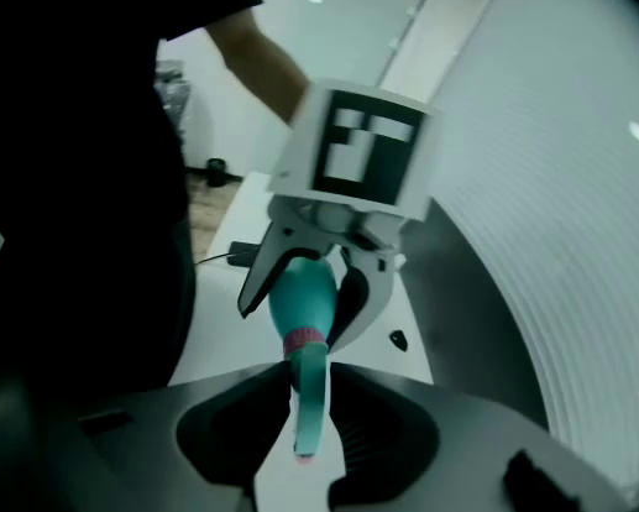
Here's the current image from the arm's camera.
Seen from the camera, the spot at (294, 217) lies at a depth of 0.13m.
Seen from the camera, the spot at (417, 351) lies at a depth of 0.40m.
Seen from the camera, the spot at (209, 132) lies at a depth of 1.53m.
Seen from the camera, the spot at (199, 367) lies at a depth of 0.23m.
Seen from the camera, the spot at (267, 158) lies at a depth of 1.82m.
Seen from the camera, the spot at (401, 266) lies at a depth of 0.54m.
The distance from the spot at (448, 294) to the spot at (199, 367) is 0.52m.
